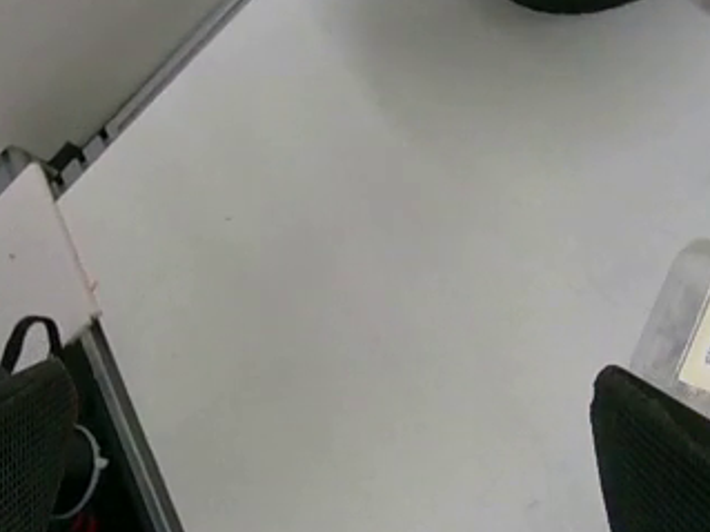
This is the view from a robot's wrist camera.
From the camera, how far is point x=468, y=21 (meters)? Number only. 0.572
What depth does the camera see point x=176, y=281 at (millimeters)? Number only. 639
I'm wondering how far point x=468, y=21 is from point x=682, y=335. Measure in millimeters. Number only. 293
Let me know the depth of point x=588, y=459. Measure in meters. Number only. 0.440
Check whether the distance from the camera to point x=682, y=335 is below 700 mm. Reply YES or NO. YES.
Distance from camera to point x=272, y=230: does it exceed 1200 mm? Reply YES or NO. NO.
